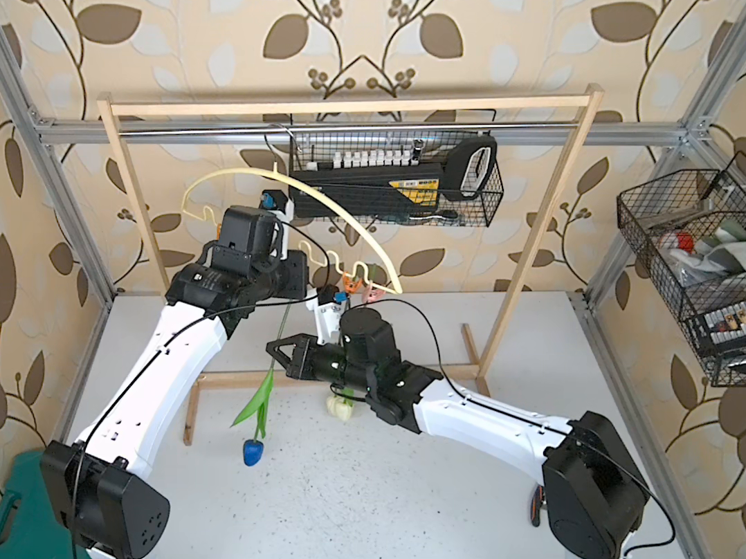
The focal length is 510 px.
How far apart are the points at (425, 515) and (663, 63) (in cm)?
86.3
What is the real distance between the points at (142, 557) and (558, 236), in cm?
105.4
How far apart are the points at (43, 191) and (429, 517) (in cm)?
96.4
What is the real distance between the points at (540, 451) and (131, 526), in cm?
40.0
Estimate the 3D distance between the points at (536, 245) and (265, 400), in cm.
48.7
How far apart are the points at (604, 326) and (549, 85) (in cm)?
61.4
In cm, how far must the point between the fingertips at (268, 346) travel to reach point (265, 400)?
8.7
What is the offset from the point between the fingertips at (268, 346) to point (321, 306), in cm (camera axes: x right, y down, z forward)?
8.6, -6.1, -5.9
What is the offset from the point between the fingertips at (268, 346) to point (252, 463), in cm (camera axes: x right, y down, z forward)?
-2.6, 18.9, 0.2
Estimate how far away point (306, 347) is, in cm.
72.7
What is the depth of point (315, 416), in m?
1.024
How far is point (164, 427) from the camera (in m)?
0.504
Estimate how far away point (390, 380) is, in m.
0.700
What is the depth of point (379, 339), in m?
0.648
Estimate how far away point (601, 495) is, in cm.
49.3
